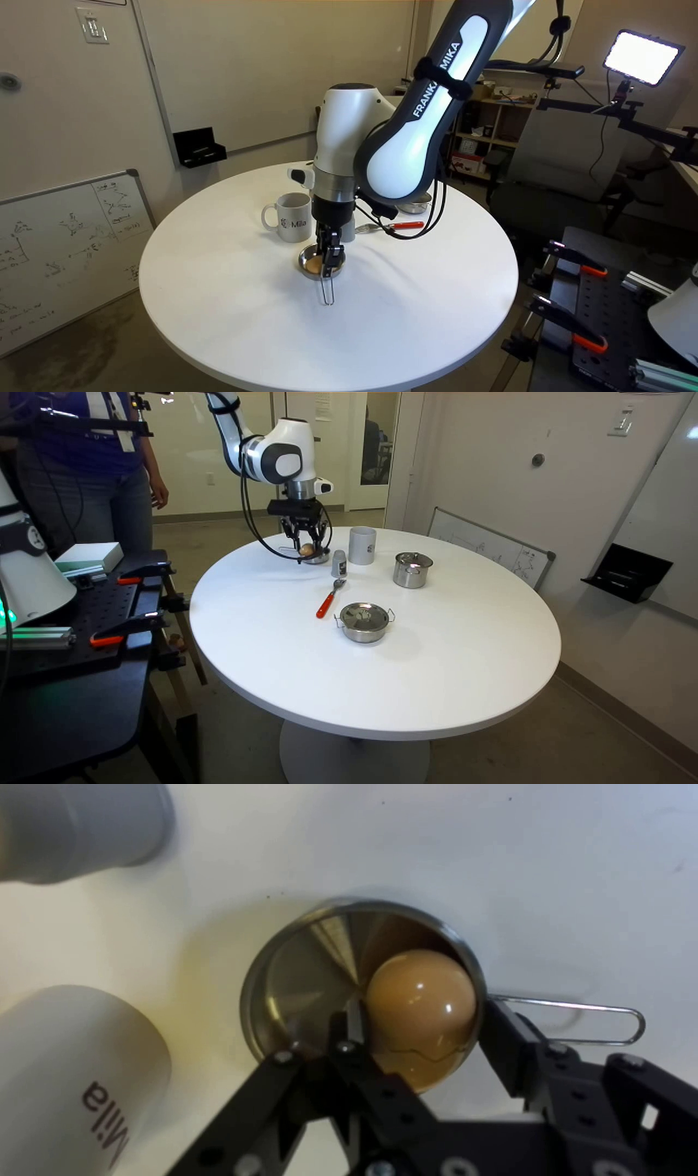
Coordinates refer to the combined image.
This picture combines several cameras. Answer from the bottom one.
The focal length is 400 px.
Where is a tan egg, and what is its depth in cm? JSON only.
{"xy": [422, 1001], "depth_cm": 14.9}
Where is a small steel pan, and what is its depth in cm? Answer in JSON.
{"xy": [301, 969], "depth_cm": 17.5}
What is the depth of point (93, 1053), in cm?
16.5
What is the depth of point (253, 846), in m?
0.156
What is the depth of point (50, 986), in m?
0.190
